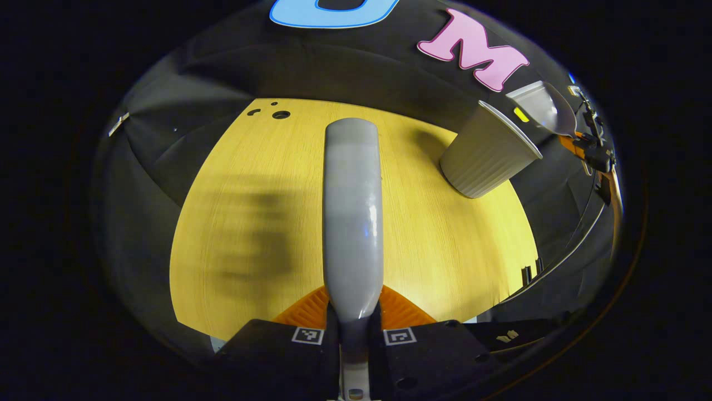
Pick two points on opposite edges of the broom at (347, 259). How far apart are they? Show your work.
True size ≈ 3.8 cm
Edges: (324, 260), (383, 259)
Size in the image = √((383 − 324)² + (260 − 259)²) = 59 px
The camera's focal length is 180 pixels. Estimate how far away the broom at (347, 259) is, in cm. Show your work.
Distance = focal length × true size / size in the image = 180 × 3.8 / 59 = 11.6 cm
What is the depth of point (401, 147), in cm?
47.3
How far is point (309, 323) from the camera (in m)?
0.080
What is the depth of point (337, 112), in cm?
50.2
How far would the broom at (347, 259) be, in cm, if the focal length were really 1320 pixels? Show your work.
Distance = focal length × true size / size in the image = 1320 × 3.8 / 59 = 85.0 cm
